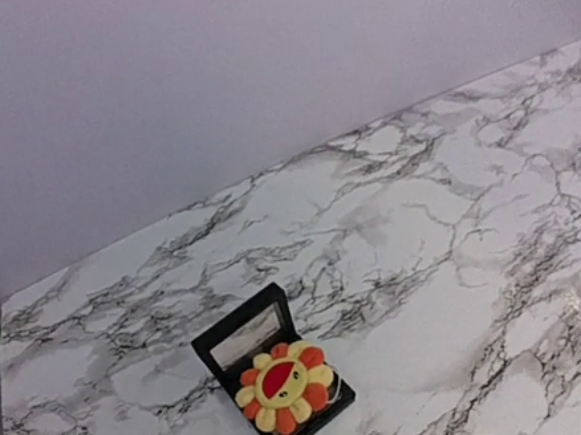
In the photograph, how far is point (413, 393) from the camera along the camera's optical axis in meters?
0.29

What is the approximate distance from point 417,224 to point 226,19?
251mm

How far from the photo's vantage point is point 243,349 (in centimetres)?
30.3

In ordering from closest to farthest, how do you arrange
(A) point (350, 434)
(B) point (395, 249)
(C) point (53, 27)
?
(A) point (350, 434), (C) point (53, 27), (B) point (395, 249)

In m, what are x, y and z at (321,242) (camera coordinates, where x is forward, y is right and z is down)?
(0.408, 0.028, 0.022)

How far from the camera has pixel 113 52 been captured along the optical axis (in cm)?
34.6

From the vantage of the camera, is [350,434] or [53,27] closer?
[350,434]

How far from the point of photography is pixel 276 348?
32.1 centimetres

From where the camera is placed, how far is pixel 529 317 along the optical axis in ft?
1.03

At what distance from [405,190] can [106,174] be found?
0.29 metres

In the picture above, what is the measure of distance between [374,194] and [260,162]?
130 millimetres

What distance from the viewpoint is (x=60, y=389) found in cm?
34.6

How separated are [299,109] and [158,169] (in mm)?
158

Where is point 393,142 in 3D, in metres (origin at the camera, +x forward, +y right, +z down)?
(0.485, 0.113, -0.083)

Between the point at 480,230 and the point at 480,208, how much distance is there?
0.03 meters

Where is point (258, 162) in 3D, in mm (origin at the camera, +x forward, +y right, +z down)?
(485, -35, -59)

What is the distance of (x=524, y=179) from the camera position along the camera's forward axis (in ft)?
1.35

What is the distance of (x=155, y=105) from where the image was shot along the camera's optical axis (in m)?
0.39

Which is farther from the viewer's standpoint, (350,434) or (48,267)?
(48,267)

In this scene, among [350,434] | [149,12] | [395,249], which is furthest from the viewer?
[395,249]

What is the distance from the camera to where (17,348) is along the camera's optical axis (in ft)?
1.27

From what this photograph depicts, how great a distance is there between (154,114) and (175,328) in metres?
0.20

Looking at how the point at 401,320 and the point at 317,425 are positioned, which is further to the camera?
the point at 401,320
